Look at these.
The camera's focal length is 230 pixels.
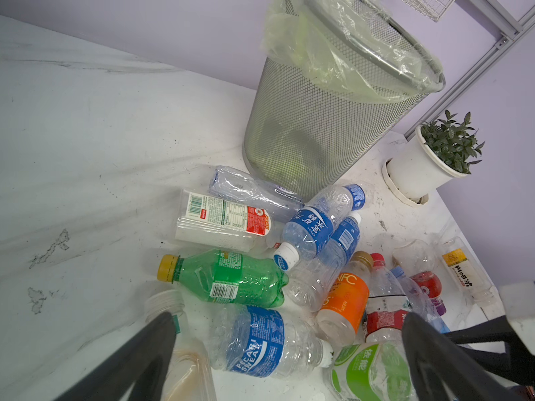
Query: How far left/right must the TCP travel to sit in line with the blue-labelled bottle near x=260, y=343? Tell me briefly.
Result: About 1.2 in to the left.
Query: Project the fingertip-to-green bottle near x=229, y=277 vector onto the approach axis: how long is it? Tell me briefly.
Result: Close to 5.7 in.
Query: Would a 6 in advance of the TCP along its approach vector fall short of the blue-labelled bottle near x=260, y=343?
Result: no
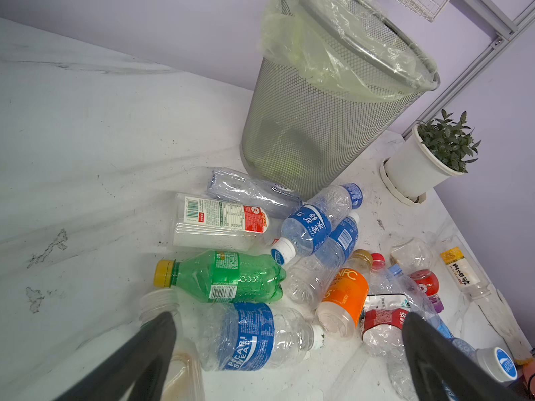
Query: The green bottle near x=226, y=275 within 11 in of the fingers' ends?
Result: yes
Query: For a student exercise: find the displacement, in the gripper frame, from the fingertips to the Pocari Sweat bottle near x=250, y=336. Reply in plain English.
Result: Looks like 1.7 in to the left, 6.1 in down and 3.9 in forward.
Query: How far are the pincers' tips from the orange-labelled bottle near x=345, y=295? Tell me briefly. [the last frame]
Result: 10.4 in from the fingertips.
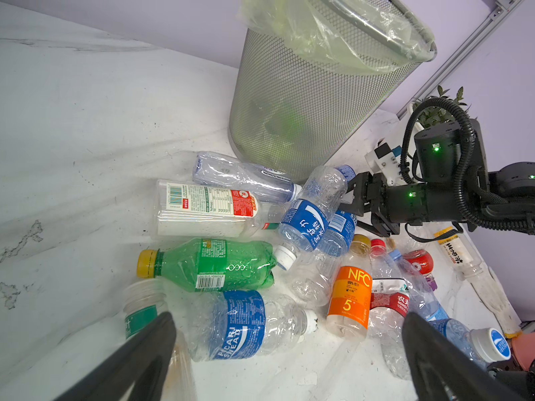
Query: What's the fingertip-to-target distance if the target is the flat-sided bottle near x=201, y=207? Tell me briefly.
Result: Around 8.8 in to the flat-sided bottle near x=201, y=207.
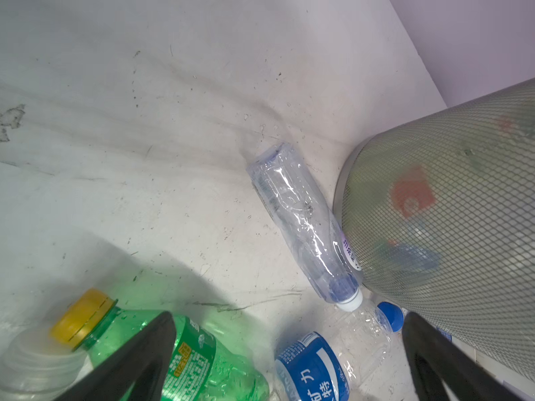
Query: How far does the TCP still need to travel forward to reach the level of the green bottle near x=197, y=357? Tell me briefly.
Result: 1.2 in along the approach axis.
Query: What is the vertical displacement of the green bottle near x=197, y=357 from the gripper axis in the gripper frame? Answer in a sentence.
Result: You need 2.9 in down.
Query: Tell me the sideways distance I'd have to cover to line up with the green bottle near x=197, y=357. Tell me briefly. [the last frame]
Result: 2.5 in to the left, approximately.
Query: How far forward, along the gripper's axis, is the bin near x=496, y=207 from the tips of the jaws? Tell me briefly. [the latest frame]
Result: 2.2 in along the approach axis.
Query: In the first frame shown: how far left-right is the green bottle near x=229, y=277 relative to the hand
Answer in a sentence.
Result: That's 2.8 in to the left.
